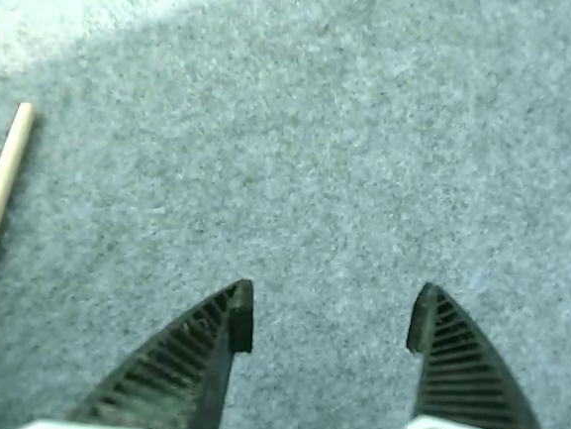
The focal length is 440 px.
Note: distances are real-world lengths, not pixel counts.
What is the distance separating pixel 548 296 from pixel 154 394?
0.151 m

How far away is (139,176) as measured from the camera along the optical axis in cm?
15.5

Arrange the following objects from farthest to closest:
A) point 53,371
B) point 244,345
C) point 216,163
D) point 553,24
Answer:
point 553,24, point 216,163, point 53,371, point 244,345

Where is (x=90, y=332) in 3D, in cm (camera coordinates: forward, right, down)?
(14.0, -6.1, 3.7)

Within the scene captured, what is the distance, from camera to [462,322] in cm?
10.8

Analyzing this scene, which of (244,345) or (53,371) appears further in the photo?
(53,371)

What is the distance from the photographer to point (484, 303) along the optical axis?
0.165 m

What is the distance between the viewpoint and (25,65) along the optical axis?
158 millimetres

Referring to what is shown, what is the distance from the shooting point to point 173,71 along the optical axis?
0.167 m

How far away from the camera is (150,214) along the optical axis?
15.2cm

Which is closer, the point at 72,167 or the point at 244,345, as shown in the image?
the point at 244,345

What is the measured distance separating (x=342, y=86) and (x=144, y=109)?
3.02 inches

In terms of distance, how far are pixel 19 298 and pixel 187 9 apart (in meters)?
0.121

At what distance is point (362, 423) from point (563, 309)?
8.9 centimetres

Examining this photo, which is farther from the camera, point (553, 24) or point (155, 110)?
point (553, 24)

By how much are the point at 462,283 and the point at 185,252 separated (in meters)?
0.101

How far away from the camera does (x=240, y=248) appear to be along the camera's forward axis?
6.09 inches

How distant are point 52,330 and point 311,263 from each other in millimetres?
86

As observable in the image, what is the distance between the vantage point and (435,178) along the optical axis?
0.576 feet

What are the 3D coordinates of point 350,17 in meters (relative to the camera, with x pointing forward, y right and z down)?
(0.187, 0.027, -0.082)

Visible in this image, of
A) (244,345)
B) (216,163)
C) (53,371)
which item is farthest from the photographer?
(216,163)

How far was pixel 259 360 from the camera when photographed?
147mm

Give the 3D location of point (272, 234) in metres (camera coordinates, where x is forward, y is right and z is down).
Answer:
(0.158, -0.005, 0.007)
